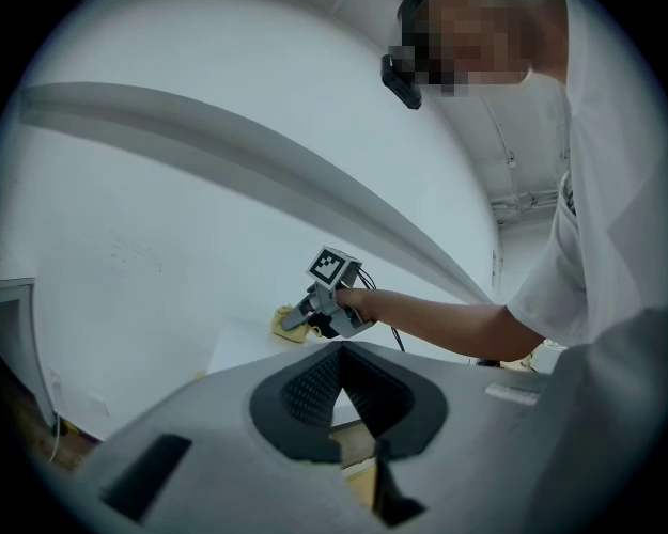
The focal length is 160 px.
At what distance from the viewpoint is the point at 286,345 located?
1.020 feet

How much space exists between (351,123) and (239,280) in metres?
0.713

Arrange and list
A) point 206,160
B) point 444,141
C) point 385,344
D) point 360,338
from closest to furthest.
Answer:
point 206,160 → point 360,338 → point 385,344 → point 444,141

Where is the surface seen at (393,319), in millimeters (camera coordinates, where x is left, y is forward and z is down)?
(-102, 258, 90)

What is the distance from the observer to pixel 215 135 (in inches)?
15.06

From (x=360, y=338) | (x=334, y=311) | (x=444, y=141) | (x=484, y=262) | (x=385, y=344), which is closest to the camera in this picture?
(x=334, y=311)

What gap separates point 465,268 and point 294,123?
138.9cm

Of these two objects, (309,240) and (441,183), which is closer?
(309,240)

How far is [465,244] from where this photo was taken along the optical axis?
3.452ft

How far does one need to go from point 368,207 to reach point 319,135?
34.4 centimetres

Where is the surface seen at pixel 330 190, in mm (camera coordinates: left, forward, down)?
(13, 609, -307)

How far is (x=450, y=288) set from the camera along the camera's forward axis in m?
1.223

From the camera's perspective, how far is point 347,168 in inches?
19.42

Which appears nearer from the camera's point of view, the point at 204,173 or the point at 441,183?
the point at 204,173

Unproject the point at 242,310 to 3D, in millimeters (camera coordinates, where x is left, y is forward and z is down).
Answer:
(300, 477, 142)

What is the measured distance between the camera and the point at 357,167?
0.514 meters

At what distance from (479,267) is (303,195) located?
5.793 feet

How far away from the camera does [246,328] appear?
1.074 ft

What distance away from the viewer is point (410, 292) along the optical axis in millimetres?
911

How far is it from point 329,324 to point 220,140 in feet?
2.242

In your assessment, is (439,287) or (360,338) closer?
(360,338)

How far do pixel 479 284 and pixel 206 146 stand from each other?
7.292ft

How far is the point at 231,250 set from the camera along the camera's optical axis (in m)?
0.463
